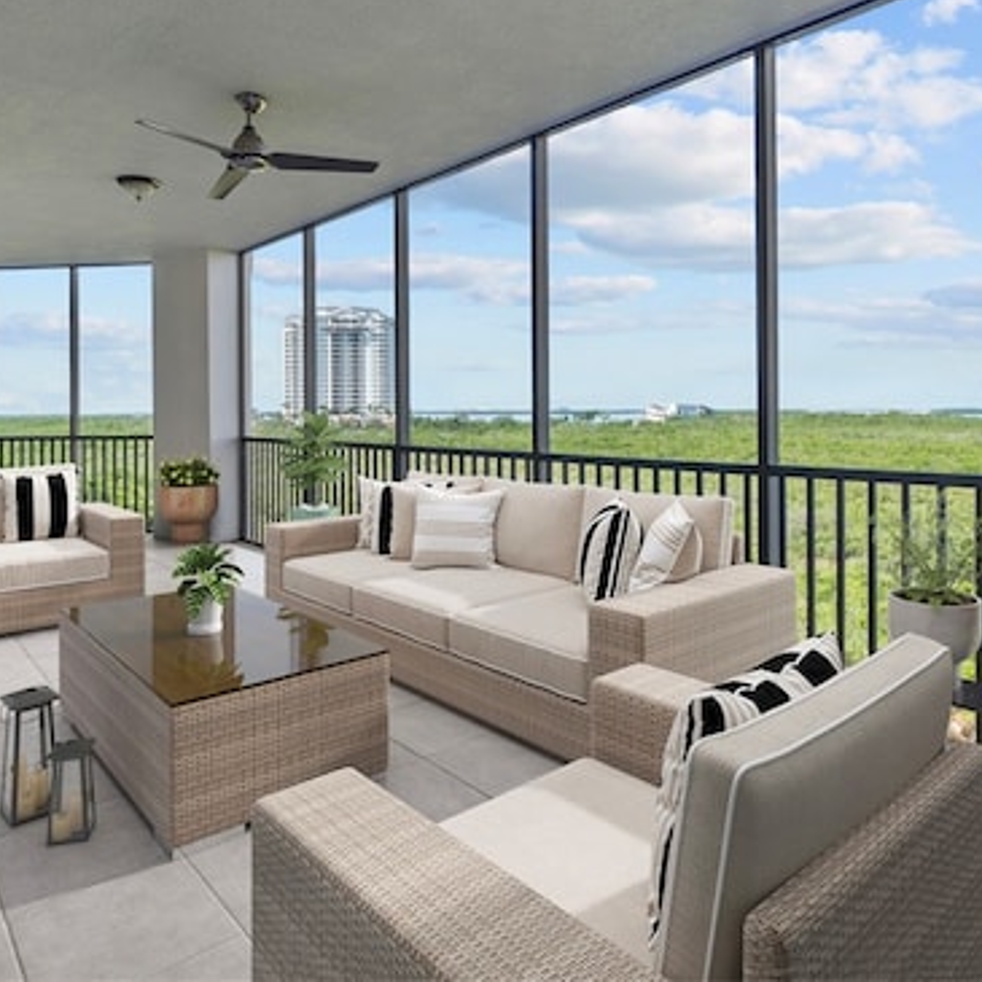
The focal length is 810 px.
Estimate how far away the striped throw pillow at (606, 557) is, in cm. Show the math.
Opposite edges: (621, 499), (598, 601)
Actual size ~ 37.9 cm
Size in pixels = sqrt((621 - 598)**2 + (601 - 499)**2) = 105 px
Depth = focal length * actual size / size in pixels = 810 * 37.9 / 105 = 292.4 cm
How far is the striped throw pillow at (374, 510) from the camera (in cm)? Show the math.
Opposite edges: (377, 479), (375, 553)
Actual size ~ 37.3 cm
Size in pixels = sqrt((377 - 375)**2 + (553 - 479)**2) = 74 px
Depth = focal length * actual size / size in pixels = 810 * 37.3 / 74 = 408.3 cm
